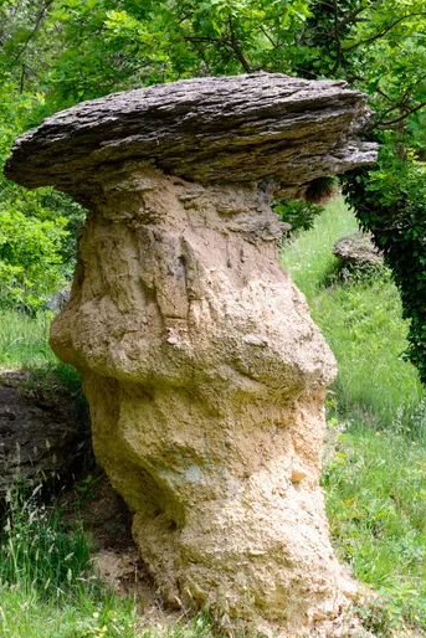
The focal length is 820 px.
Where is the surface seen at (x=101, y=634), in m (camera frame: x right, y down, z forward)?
(-0.57, 1.61, 4.14)

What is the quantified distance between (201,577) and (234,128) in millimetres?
2522

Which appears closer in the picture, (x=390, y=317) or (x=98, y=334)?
(x=98, y=334)

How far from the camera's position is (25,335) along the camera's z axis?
8.88 meters

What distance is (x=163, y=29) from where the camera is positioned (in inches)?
282

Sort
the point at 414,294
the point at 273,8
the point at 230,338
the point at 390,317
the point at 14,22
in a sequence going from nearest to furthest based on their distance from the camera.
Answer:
the point at 230,338 → the point at 273,8 → the point at 414,294 → the point at 390,317 → the point at 14,22

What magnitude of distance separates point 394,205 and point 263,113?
4.21 m

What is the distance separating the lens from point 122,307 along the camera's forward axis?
4.80 m

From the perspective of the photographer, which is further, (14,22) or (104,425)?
(14,22)

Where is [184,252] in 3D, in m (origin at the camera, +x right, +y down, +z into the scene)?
(-0.16, -0.38, 4.69)

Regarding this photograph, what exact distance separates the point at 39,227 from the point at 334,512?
17.1 feet

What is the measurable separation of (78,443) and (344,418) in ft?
10.6

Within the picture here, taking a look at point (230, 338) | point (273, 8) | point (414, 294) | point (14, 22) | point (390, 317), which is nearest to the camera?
point (230, 338)

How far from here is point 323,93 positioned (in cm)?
465

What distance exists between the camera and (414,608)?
16.2 ft

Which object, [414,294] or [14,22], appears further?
[14,22]

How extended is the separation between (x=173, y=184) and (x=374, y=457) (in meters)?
3.21

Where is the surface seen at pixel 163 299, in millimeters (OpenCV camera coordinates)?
(-281, -109, 4615)

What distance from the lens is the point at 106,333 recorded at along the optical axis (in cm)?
482

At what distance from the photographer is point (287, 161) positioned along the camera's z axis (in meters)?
4.96

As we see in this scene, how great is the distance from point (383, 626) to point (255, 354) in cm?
179

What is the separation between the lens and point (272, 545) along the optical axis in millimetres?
4518

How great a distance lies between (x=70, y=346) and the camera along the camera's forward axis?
17.8 ft
